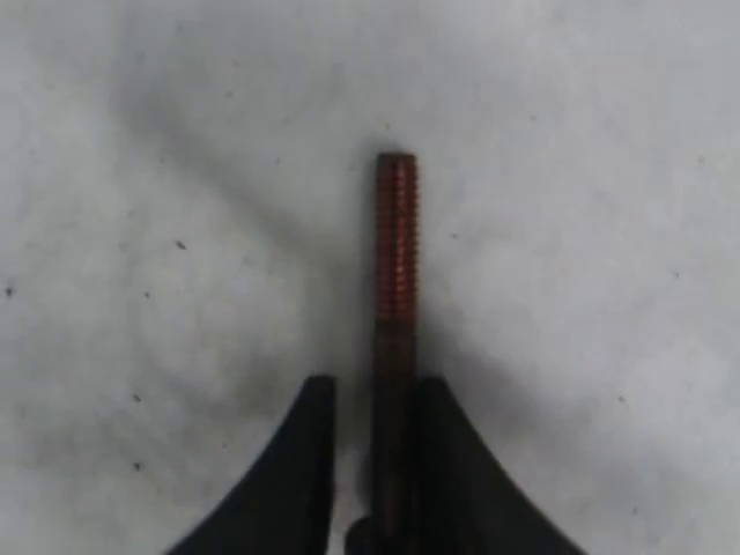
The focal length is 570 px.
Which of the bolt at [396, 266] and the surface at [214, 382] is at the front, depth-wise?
The bolt at [396, 266], by the look of it.

